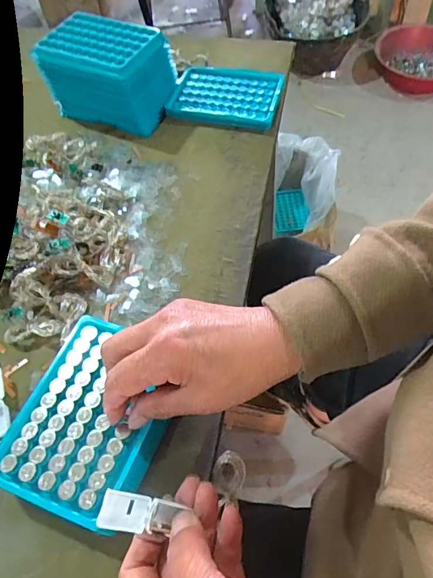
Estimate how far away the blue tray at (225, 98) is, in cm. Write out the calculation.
Edges: (174, 91), (279, 103)
Actual span ~ 13.3 cm
Span in pixels = sqrt((279 - 174)**2 + (103 - 91)**2) = 106 px
Focal length ~ 430 px
Depth = focal length * actual span / span in pixels = 430 * 13.3 / 106 = 54.0 cm
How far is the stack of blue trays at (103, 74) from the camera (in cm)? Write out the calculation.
Edges: (31, 54), (175, 89)
Actual span ~ 17.6 cm
Span in pixels = sqrt((175 - 31)**2 + (89 - 54)**2) = 148 px
Depth = focal length * actual span / span in pixels = 430 * 17.6 / 148 = 51.1 cm
